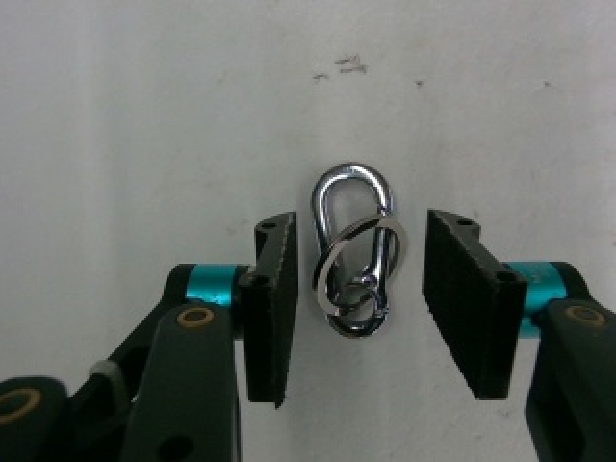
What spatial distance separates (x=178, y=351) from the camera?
0.062 meters

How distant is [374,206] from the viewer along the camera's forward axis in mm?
123

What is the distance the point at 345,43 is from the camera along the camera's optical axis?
12.5 centimetres

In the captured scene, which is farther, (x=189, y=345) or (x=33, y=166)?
(x=33, y=166)

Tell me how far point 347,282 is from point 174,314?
5.8cm

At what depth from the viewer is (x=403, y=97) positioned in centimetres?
12.3

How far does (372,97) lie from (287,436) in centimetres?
10.3

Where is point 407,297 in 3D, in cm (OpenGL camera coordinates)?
(2.9, -1.9, -12.1)

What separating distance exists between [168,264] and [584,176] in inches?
4.93

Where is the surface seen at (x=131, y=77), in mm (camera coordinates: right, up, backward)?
(-53, 46, -128)

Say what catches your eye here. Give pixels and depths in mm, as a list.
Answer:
- clip (355, 253): 122 mm
- mat (106, 126): 128 mm

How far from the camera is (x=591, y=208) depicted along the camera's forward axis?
11.9cm

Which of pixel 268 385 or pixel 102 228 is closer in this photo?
pixel 268 385

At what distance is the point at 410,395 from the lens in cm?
12.0

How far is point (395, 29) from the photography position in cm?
12.4

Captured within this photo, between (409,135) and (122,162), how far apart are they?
0.086 metres

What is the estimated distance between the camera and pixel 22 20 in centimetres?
13.1
